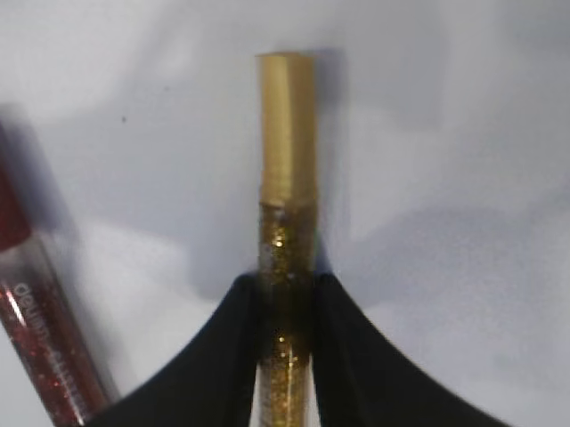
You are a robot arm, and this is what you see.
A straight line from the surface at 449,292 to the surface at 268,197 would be 57 millimeters long.
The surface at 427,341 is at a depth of 123 millimeters.
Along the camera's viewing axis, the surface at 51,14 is 92 millimeters out.
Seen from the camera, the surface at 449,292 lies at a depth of 117 millimeters.
